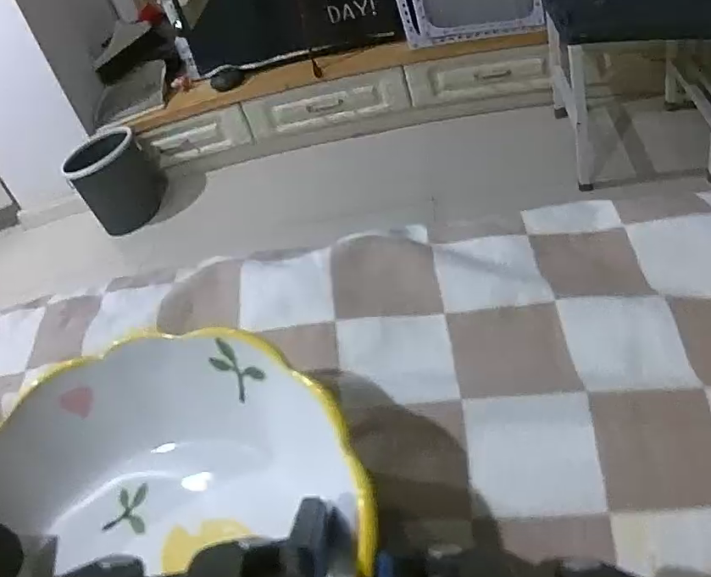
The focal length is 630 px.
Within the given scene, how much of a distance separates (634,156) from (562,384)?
5.021ft

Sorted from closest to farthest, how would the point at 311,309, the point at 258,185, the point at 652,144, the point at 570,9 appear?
the point at 311,309, the point at 570,9, the point at 652,144, the point at 258,185

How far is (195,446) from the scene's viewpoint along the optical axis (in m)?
0.214

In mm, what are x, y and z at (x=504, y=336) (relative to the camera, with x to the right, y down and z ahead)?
(63, 19, 261)

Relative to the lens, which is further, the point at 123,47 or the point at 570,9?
the point at 123,47

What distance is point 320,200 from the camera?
1.714 meters

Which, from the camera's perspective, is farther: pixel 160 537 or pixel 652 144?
pixel 652 144

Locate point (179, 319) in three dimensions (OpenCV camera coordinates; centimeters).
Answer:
(-9.3, 1.5, 32.6)

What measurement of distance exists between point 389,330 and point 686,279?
0.450ft

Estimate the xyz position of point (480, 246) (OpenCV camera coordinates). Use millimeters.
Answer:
(60, -21, 302)

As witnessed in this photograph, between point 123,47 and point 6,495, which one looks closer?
point 6,495

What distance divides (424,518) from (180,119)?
72.96 inches

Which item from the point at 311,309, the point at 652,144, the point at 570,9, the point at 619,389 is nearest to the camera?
the point at 619,389

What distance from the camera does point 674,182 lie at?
1453 millimetres

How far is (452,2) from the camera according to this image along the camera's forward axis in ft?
5.301

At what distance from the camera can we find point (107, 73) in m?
1.987

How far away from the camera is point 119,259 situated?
1.793m

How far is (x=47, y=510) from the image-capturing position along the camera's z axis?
0.684 ft

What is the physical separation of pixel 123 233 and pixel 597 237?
1.809 meters

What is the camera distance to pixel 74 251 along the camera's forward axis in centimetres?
191.6

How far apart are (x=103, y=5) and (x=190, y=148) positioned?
69.5 centimetres

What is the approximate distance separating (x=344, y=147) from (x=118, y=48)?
0.873 m

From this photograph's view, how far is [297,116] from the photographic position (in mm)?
1863
